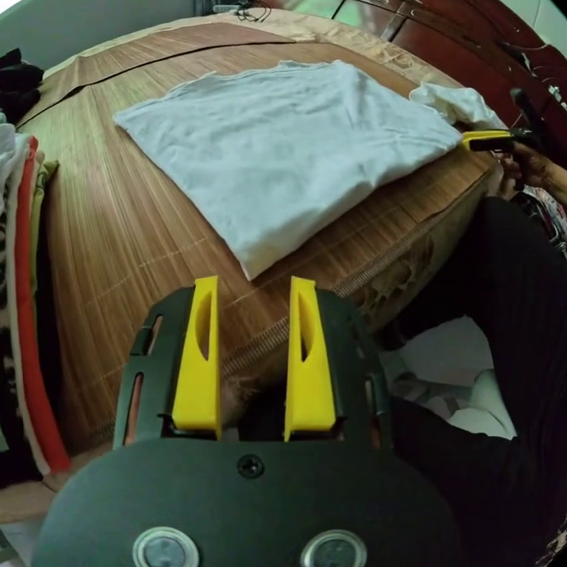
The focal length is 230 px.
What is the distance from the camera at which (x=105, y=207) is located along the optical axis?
205 millimetres

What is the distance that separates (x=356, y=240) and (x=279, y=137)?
16.7 cm

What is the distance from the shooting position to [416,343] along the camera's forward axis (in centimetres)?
72.1

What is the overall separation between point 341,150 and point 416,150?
152mm

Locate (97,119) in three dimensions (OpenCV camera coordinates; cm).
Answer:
(-33.1, -31.1, 27.5)

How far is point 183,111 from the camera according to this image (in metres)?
0.267

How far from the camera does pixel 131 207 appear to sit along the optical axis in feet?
0.685

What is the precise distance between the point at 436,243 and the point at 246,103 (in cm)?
34.8

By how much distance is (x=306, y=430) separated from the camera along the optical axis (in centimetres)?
6.2

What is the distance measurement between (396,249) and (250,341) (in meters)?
0.180

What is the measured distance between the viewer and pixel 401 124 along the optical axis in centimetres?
34.9

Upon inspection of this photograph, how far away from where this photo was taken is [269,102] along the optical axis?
12.12 inches

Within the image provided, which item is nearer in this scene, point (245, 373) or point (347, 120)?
point (245, 373)

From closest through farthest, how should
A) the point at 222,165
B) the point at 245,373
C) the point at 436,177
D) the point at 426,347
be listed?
the point at 245,373, the point at 222,165, the point at 436,177, the point at 426,347

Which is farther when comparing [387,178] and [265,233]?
[387,178]

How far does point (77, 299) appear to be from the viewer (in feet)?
0.535

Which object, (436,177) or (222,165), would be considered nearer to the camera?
(222,165)

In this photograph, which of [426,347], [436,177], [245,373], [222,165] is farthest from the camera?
[426,347]

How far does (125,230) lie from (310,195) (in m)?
0.194

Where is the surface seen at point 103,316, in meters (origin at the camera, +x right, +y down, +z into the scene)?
(-0.156, 0.030, 0.163)

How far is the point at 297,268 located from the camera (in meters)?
0.207

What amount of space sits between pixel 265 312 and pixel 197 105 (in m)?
0.334

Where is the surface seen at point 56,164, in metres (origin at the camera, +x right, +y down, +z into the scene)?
(-0.345, -0.190, 0.219)
